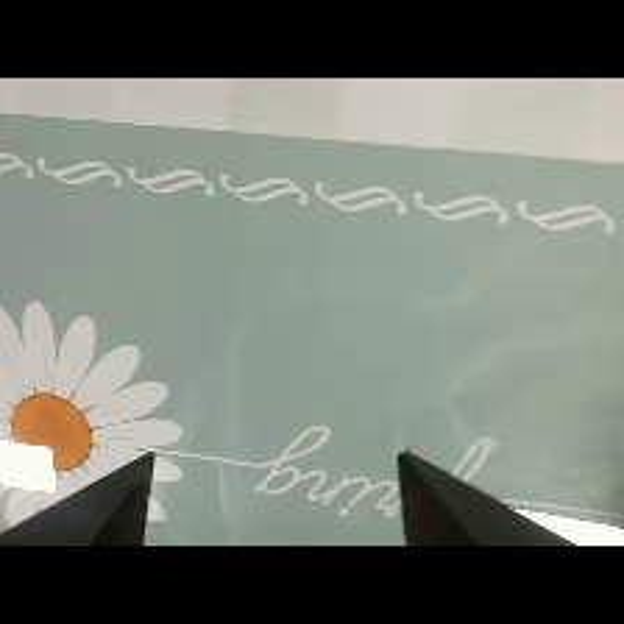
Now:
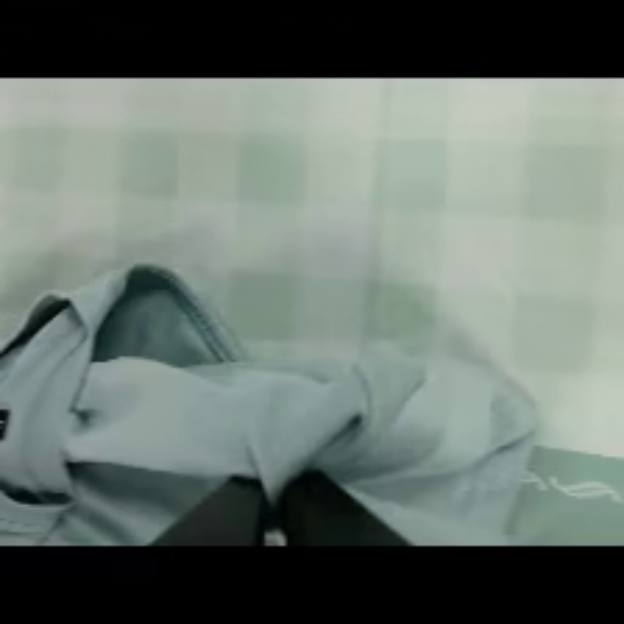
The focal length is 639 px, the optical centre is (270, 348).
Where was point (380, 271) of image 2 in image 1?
out of view
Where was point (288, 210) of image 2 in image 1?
out of view
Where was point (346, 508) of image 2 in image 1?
on the gripper
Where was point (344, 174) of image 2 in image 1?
out of view
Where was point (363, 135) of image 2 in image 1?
out of view
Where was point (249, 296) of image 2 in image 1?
out of view
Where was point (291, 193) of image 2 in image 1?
out of view
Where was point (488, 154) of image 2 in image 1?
out of view
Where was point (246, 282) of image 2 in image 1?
out of view
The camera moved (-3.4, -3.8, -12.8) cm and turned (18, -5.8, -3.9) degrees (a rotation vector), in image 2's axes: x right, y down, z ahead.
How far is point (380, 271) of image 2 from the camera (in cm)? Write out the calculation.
Same point in image 1: out of view, so can't triangulate
Depth by eye: about 36.7 cm
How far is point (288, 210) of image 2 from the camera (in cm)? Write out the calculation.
Same point in image 1: out of view, so can't triangulate
Depth by eye: about 38.2 cm
